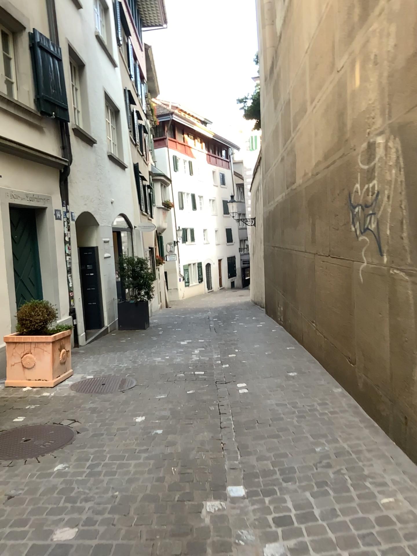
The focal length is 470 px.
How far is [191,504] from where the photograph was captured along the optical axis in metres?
2.46

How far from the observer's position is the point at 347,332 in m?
4.09

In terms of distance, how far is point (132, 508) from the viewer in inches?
96.2

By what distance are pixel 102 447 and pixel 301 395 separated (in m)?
1.84

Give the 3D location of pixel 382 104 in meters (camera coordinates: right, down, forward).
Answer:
(1.10, -1.06, 2.94)

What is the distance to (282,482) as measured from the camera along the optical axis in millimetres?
2648

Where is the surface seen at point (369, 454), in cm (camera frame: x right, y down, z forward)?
(100, 113, 289)

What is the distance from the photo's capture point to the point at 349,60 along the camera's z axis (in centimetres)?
369

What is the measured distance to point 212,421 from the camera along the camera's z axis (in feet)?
12.1

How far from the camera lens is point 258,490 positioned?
2.57 m

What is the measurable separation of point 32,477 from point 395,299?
2493mm

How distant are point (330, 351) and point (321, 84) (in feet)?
8.96

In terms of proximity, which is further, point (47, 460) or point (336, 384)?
point (336, 384)

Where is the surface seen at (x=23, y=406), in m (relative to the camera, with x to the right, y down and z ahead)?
(-1.69, 1.24, 4.29)

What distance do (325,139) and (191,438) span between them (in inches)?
123

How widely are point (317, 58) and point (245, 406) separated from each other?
3627 millimetres

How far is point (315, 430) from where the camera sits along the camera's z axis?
336 centimetres

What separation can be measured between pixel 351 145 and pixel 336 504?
2.61 m

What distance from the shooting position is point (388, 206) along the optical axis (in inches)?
116
